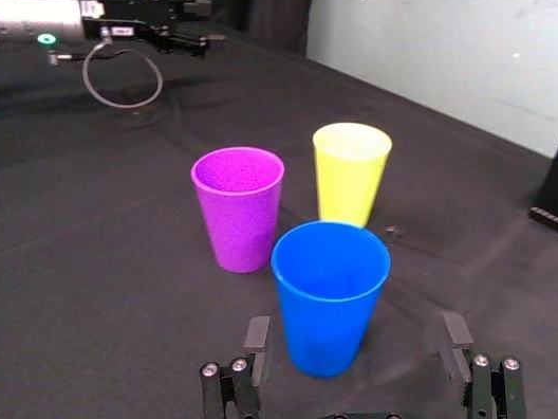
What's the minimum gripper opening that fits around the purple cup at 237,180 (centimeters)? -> About 5.2 cm
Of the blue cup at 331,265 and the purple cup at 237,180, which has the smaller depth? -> The blue cup
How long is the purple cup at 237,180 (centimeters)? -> About 9.5 cm
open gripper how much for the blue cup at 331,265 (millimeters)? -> About 54 mm
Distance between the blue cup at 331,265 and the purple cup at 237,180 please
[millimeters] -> About 109 mm
